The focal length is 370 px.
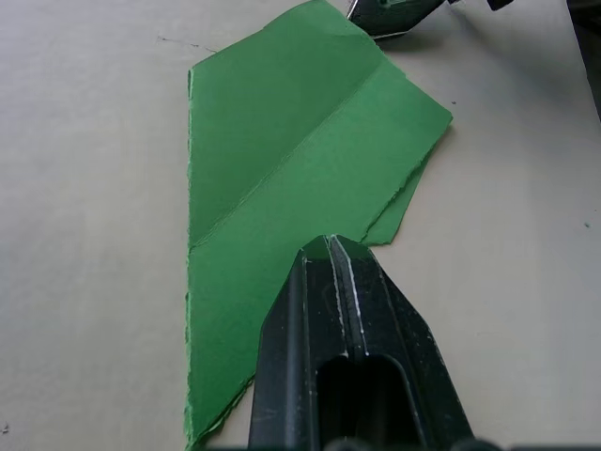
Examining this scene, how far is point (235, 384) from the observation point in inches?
3.25

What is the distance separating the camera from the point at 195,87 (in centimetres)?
12.0

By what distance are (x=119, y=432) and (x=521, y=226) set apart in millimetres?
138

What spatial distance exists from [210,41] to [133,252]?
8.3cm

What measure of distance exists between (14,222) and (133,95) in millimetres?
50

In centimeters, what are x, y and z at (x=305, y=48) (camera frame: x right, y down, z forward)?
(0.2, -6.7, 14.0)

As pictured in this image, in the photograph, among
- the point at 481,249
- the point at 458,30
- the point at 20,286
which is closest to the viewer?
the point at 20,286

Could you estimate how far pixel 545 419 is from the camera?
10.1cm

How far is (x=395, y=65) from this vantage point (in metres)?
0.157

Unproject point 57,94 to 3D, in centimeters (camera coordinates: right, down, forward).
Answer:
(-7.1, -3.8, 10.7)

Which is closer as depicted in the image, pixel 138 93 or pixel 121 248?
pixel 121 248

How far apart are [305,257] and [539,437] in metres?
0.081

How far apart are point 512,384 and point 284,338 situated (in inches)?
3.11

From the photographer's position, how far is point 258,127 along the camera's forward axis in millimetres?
118

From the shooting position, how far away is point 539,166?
0.154m

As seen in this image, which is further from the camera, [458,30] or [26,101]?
[458,30]

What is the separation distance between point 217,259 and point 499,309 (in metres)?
0.087

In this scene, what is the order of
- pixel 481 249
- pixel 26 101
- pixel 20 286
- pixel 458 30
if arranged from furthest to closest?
pixel 458 30 → pixel 481 249 → pixel 26 101 → pixel 20 286

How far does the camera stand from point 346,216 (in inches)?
4.39

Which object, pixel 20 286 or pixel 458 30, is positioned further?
pixel 458 30

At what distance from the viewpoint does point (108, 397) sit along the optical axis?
0.075 meters

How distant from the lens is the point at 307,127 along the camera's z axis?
125 millimetres

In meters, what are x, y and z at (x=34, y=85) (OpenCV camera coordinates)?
(-0.077, -0.040, 0.106)
